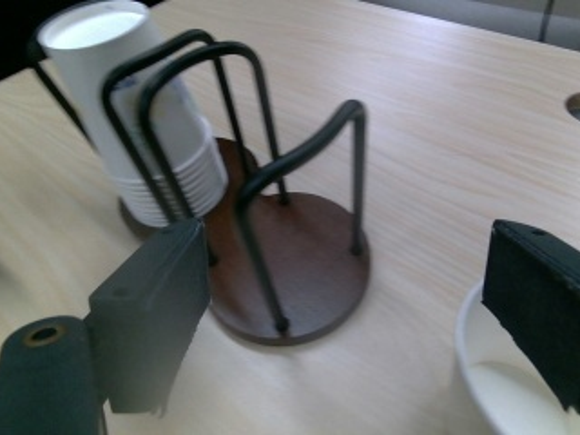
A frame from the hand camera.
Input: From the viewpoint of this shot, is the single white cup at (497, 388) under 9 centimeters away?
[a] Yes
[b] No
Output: b
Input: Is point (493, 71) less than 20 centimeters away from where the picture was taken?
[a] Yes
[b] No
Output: b
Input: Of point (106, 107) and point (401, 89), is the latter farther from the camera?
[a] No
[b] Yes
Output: b
